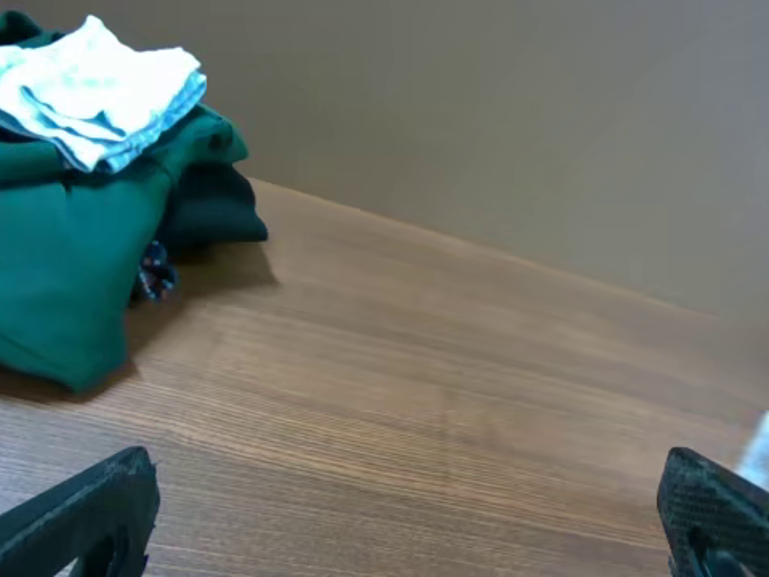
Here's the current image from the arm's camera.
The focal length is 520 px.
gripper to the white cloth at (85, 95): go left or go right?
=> Left, no doubt.
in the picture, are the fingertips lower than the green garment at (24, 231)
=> Yes.
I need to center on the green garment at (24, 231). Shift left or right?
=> Left, as far as I can tell.
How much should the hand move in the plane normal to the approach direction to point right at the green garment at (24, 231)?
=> Shift 21.4 centimeters left and 2.4 centimeters down.
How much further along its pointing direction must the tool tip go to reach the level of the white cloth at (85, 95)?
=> About 27.1 centimeters along the axis.
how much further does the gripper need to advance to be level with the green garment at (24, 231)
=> 19.8 centimeters.
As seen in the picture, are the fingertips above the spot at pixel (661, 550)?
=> Yes.
